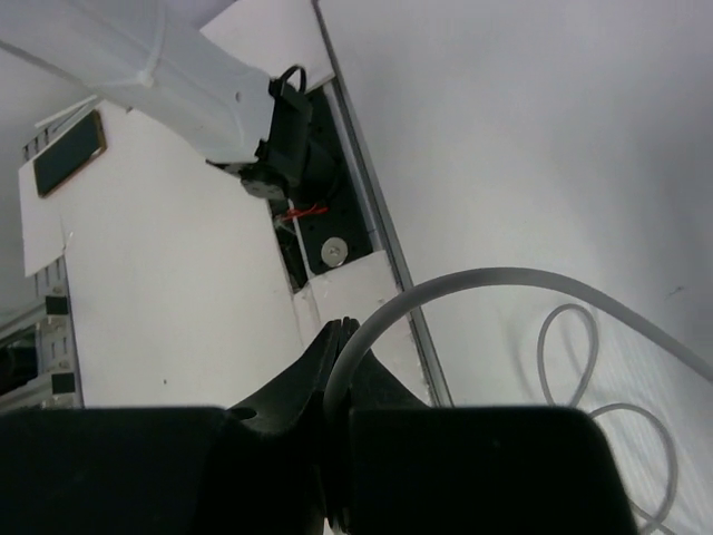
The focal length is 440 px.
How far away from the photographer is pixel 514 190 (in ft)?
1.234

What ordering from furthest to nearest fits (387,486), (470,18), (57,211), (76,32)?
(57,211)
(470,18)
(76,32)
(387,486)

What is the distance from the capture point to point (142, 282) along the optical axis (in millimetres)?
592

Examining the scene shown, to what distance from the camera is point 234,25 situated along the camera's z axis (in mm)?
558

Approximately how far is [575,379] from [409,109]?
0.938 ft

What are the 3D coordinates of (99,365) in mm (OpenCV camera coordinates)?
(-365, 133, 614)

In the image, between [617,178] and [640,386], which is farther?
[617,178]

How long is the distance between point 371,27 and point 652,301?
1.238 feet

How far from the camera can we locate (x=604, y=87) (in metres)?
0.352

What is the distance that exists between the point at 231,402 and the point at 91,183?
432 mm

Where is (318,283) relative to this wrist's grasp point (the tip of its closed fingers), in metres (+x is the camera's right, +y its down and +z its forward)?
(-0.036, -0.006, 0.304)

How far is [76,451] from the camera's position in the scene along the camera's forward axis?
3.2 cm

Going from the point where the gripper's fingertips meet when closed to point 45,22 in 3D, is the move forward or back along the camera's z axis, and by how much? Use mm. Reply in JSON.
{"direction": "forward", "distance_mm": 54}

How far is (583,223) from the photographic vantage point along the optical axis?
13.68 inches

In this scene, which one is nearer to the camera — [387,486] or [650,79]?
[387,486]

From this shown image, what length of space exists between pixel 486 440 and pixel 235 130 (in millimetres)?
304

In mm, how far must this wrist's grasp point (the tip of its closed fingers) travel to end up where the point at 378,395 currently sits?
67

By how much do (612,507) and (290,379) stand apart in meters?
0.071

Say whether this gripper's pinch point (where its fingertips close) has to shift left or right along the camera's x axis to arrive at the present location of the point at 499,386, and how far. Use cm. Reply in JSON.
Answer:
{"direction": "right", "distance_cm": 12.1}

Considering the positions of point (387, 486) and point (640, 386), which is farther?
point (640, 386)

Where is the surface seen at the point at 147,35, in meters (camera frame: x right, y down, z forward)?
(-0.112, -0.125, 0.232)

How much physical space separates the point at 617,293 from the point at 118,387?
1.961 feet

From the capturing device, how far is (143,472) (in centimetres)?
3.1

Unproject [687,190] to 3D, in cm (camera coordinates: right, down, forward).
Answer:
(24.0, -5.9, 31.7)

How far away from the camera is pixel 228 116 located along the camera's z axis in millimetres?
291

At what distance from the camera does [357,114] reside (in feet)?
1.516

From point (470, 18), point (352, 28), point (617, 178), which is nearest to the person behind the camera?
point (617, 178)
